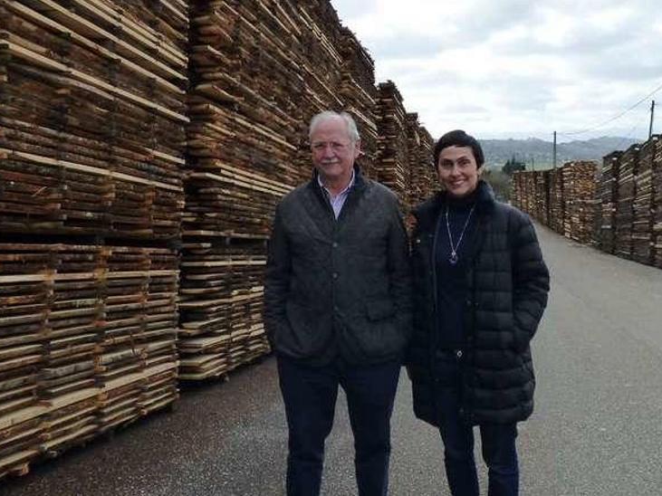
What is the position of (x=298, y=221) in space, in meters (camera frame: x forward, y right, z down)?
(3.04, -0.14, -0.11)

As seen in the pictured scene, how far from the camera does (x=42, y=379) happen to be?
3889 millimetres

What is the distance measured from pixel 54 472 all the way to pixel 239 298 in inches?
108

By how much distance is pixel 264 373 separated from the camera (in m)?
6.88

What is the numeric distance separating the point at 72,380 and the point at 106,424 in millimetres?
434

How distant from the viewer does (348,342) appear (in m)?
2.90

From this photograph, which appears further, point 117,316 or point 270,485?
point 117,316

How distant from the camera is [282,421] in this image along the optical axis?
5.14m

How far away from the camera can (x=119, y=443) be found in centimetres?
460

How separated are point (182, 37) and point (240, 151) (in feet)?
4.10

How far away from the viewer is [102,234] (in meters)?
4.47

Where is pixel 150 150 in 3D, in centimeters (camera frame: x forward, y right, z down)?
(489, -121, -66)

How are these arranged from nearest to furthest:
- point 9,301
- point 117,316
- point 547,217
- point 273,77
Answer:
point 9,301
point 117,316
point 273,77
point 547,217

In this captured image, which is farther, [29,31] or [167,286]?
[167,286]

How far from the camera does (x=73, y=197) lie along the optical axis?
4102 millimetres

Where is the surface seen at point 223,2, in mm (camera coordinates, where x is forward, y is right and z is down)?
(5840, -867, -1994)

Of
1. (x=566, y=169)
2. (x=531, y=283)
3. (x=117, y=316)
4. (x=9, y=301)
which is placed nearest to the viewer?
(x=531, y=283)

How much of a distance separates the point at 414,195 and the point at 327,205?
16.5 meters

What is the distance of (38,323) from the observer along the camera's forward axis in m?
3.83

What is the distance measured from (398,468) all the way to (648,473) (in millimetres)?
1438

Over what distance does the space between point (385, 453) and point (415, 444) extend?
1.66m

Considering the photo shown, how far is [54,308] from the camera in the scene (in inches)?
157

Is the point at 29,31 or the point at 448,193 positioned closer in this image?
the point at 448,193
